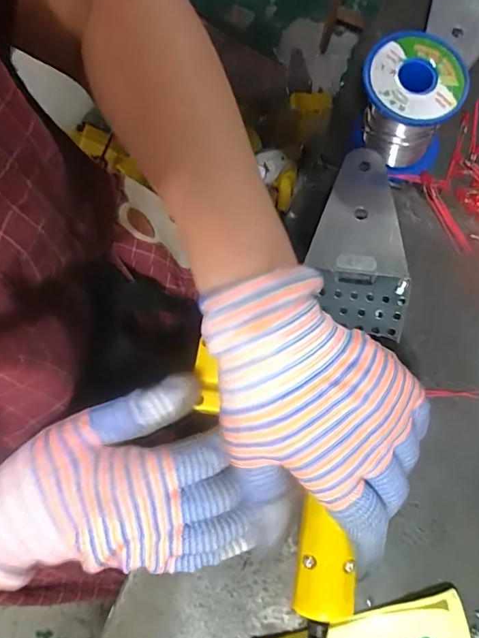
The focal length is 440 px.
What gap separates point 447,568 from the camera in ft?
0.797

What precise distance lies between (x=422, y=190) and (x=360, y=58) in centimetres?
12.9

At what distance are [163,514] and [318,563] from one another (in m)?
0.084

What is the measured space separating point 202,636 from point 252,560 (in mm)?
51

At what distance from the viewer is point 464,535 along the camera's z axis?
0.246 m

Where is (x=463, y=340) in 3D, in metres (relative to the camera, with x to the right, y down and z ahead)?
(0.157, 0.016, 0.278)

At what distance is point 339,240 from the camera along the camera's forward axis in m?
0.284

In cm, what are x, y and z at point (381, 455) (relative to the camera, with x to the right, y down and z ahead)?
(7.0, 6.7, 19.8)

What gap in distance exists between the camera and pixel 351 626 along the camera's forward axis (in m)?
0.238

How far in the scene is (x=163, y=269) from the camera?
0.398 m

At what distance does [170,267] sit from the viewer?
401 millimetres

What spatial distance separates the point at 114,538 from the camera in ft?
0.732

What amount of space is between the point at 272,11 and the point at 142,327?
1537 millimetres

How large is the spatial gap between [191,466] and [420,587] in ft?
0.534

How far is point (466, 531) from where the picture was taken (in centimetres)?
24.7

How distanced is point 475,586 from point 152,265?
337 mm

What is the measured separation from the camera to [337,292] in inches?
10.55

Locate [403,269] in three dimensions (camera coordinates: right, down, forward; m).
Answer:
(0.108, -0.030, 0.267)
